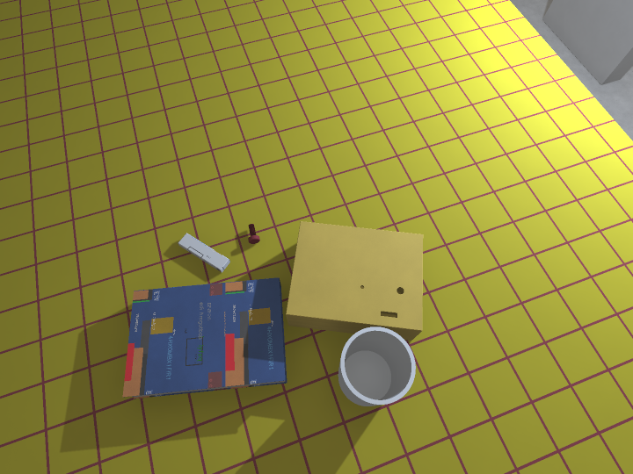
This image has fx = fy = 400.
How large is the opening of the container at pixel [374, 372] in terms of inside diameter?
0.06 meters
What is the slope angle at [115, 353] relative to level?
0 deg
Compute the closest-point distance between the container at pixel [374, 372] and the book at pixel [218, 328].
0.06 meters
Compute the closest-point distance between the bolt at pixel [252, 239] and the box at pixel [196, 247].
0.03 meters
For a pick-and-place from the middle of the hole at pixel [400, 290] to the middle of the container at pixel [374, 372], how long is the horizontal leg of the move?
0.09 meters
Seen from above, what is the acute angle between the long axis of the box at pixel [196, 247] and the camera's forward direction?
58 deg
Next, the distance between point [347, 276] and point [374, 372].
0.12 meters
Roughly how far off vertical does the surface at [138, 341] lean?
90 deg
